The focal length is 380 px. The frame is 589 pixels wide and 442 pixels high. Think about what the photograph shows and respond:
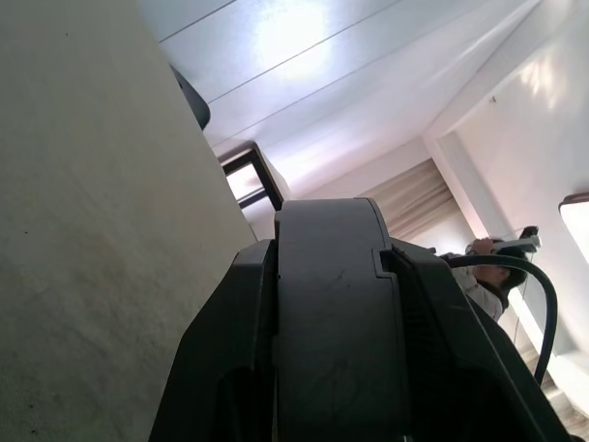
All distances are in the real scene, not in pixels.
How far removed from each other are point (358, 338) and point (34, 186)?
0.585 ft

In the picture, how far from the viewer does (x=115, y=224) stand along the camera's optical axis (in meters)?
0.235

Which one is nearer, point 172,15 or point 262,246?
point 262,246

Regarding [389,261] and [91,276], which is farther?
[91,276]

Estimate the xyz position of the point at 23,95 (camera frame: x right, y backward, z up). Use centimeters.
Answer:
(-15.0, -20.6, 7.0)

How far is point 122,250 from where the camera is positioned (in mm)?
229

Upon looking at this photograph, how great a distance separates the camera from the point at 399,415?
6.6 cm

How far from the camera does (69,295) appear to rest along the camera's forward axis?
0.167 m

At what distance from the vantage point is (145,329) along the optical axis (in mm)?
213

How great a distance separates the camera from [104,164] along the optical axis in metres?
0.259

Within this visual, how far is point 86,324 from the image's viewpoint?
16.9cm

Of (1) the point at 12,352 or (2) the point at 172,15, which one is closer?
(1) the point at 12,352

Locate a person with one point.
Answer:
(485, 276)

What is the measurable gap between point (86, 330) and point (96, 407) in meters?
0.034

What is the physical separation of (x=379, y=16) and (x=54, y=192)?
1.245m

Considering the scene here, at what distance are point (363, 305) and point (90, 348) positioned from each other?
5.57 inches

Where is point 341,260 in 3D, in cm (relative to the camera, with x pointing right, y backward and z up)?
(1.0, -8.3, -0.9)

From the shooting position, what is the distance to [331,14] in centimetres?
104.8
